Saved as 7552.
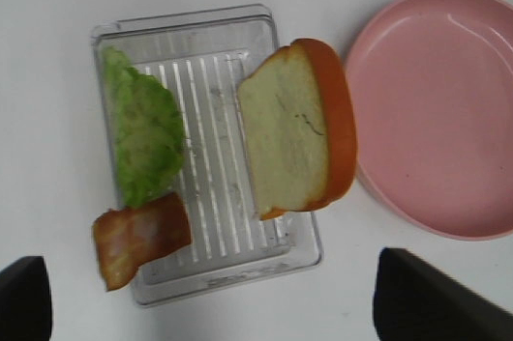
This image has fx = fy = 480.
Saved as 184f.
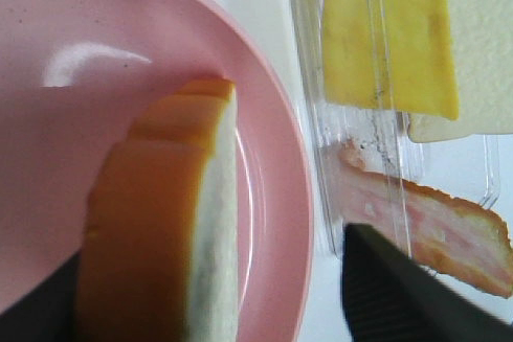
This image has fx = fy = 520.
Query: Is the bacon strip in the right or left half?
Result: right
